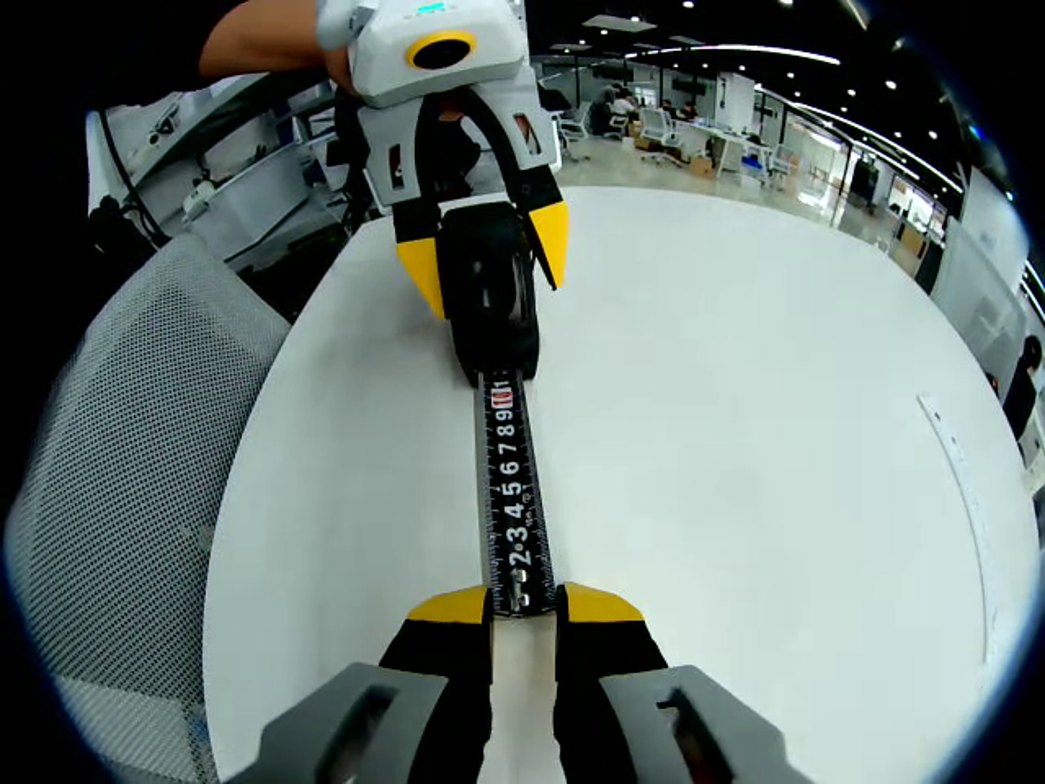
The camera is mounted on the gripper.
I want to know how far the black tape measure at (520, 579) is from the camera.
A: 0.111 m B: 0.412 m C: 0.214 m D: 0.793 m
Answer: A
How much is the width of the black tape measure at (520, 579)?
A: 0.023 m B: 0.012 m C: 0.007 m
Answer: A
